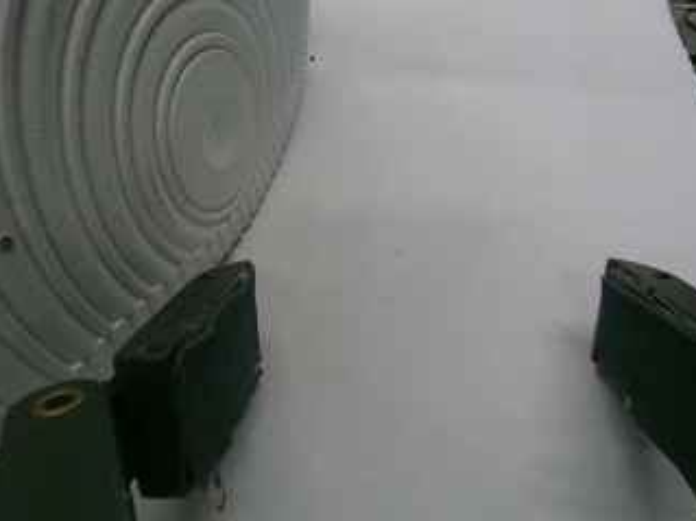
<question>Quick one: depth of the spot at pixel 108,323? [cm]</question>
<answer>9.4</answer>
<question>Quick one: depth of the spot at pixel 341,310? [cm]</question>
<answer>11.7</answer>
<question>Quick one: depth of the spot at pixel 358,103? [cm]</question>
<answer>16.6</answer>
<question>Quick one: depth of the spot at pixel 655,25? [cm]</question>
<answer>18.0</answer>
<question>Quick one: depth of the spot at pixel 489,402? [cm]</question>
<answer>10.0</answer>
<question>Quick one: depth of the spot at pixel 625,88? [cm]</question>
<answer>15.8</answer>
